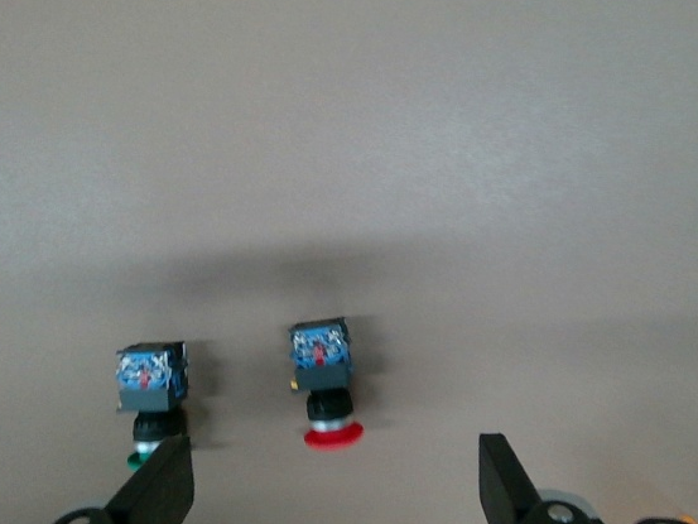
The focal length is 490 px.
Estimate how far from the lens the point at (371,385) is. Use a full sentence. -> Relative to the camera, the point at (371,385) sits at a depth of 32.8 centimetres.
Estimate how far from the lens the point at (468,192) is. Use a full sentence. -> Relative to the camera, the point at (468,192) sits at a depth of 30.7 centimetres.
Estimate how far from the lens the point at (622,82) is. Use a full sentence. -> Relative to the camera, the point at (622,82) sits at a depth of 29.0 centimetres.
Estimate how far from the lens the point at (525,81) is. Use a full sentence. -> Relative to the camera, the point at (525,81) sits at a depth of 29.5 centimetres.
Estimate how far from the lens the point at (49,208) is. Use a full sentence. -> Relative to the camera, the point at (49,208) sits at a depth of 33.4 centimetres.
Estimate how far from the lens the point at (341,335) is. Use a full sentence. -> Relative to the camera, the point at (341,335) sits at a depth of 30.3 centimetres.
